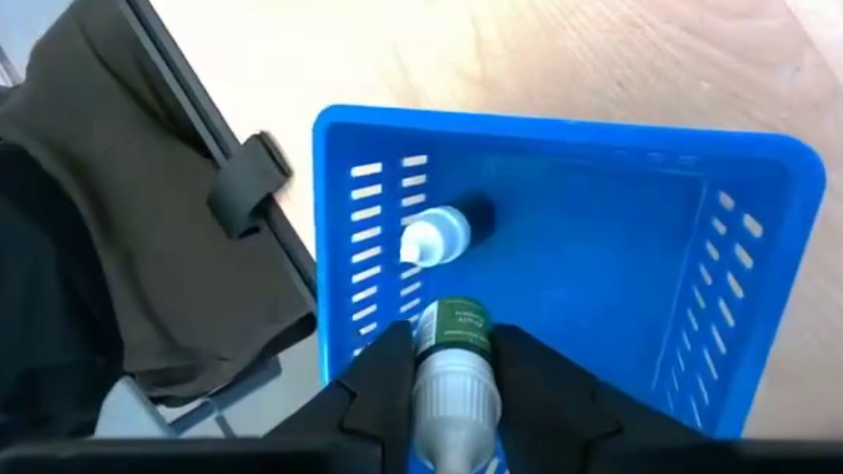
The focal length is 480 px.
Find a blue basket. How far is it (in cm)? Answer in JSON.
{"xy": [638, 257], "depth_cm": 15.4}
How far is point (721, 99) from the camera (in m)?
0.13
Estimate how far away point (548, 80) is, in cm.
15.2
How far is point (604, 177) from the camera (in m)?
0.15
